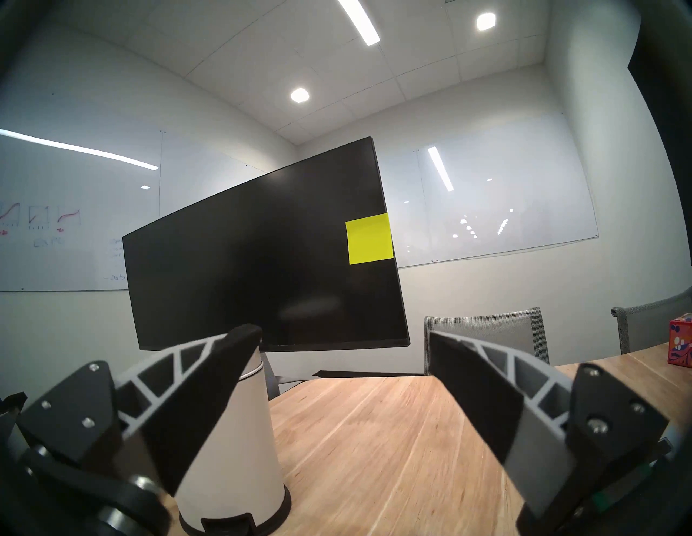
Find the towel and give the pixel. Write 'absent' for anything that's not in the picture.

absent

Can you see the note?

Yes.

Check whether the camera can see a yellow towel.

No.

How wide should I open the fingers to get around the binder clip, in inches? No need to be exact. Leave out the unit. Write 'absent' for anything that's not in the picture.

absent

